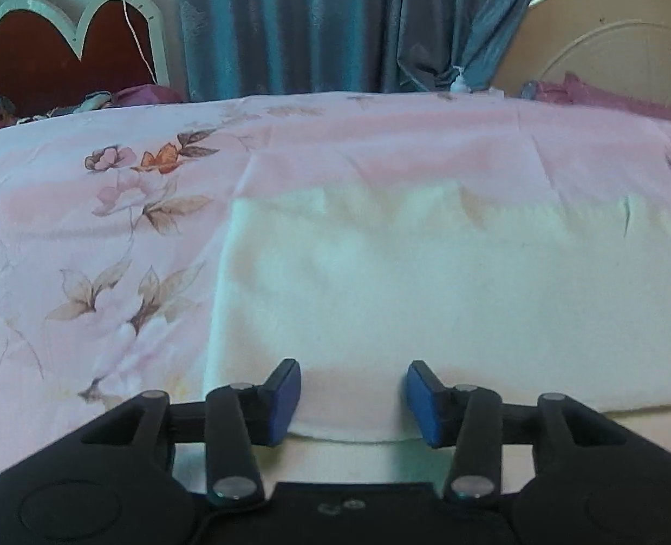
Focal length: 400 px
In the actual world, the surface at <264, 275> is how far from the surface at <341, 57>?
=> 133.2 centimetres
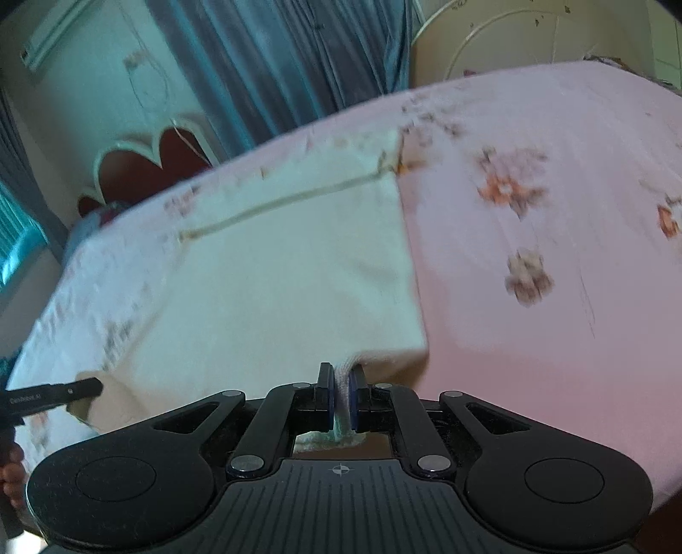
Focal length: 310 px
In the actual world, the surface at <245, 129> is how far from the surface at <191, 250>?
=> 148.1 centimetres
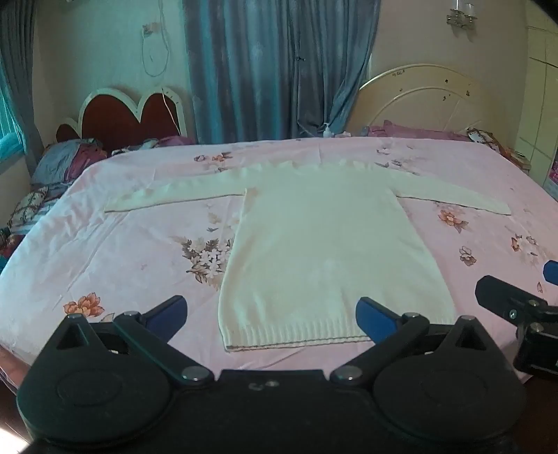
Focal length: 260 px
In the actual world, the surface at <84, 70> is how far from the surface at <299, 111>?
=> 190.7 centimetres
